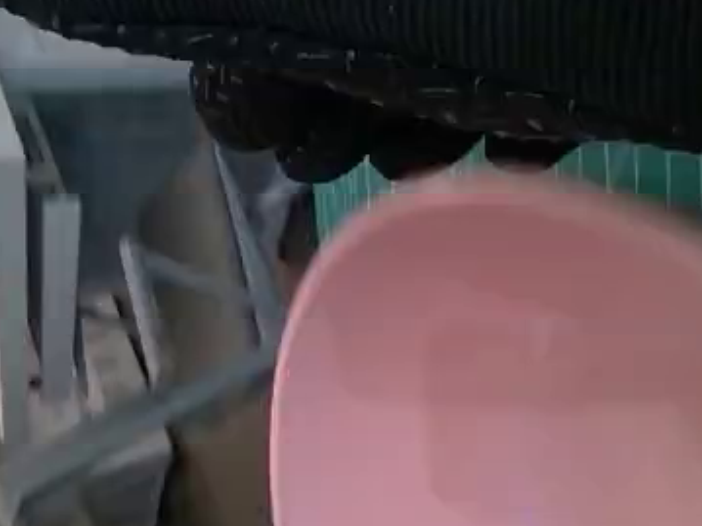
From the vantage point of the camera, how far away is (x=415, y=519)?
17.8cm

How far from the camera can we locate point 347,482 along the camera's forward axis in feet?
0.56

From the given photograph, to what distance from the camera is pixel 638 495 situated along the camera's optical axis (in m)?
0.16

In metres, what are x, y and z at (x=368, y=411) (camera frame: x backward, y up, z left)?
(-0.164, -0.031, -0.004)

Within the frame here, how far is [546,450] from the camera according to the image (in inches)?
6.51

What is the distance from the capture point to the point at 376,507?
176mm

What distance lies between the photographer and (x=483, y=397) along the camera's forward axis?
0.522ft

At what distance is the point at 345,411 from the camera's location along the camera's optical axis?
0.16 metres

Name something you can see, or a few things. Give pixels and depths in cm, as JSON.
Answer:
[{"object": "bowl", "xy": [573, 470], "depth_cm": 16.6}]

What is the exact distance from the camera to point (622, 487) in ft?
0.53
